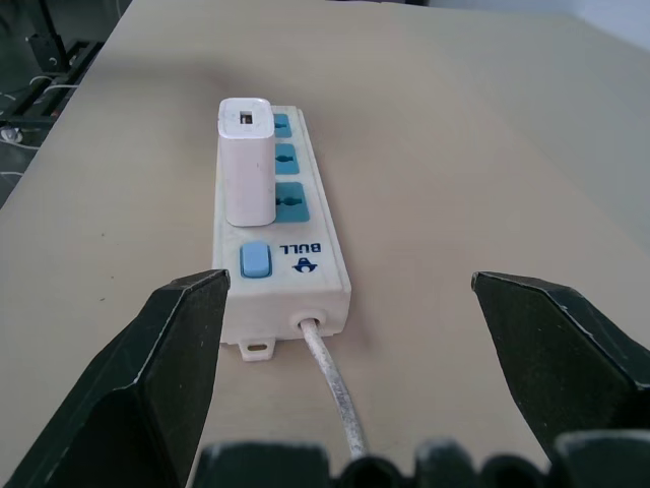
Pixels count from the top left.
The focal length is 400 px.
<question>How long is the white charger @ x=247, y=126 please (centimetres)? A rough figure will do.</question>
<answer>Lengthwise, the white charger @ x=247, y=126 comes in at around 6 cm.</answer>
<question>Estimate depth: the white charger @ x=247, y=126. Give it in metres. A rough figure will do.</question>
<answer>The camera is separated from the white charger @ x=247, y=126 by 0.17 m.</answer>
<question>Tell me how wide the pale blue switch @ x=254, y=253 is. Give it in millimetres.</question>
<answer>The width of the pale blue switch @ x=254, y=253 is 13 mm.</answer>
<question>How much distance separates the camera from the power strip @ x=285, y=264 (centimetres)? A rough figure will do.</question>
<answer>From the viewpoint of this photo, the power strip @ x=285, y=264 is 18 cm away.</answer>
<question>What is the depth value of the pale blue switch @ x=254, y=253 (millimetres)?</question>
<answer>Measured from the camera, the pale blue switch @ x=254, y=253 is 174 mm away.</answer>
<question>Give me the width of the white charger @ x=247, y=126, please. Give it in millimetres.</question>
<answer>To grasp the white charger @ x=247, y=126, the gripper must open about 22 mm.</answer>
